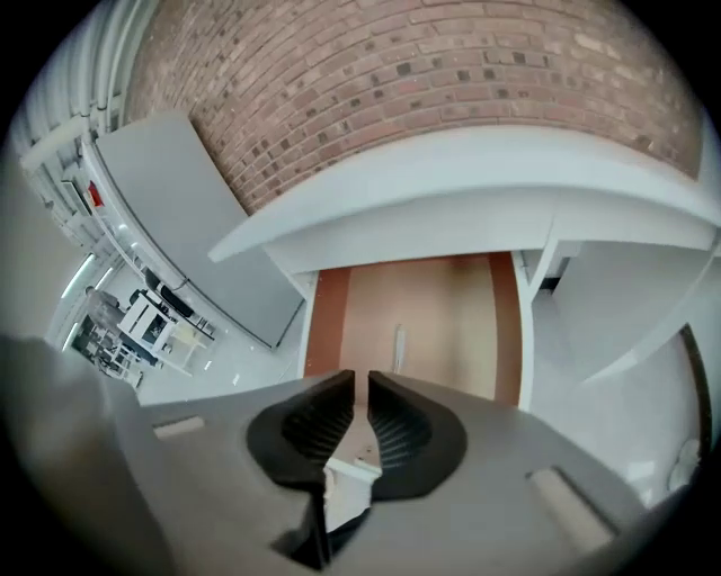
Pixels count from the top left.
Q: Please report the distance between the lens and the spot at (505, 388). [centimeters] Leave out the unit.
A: 16.5
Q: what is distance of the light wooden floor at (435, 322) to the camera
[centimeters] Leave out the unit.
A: 28.0
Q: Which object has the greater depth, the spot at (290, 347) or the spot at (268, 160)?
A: spot at (290, 347)
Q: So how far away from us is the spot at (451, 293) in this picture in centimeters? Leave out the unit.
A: 28.3
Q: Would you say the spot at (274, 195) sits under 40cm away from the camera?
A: no
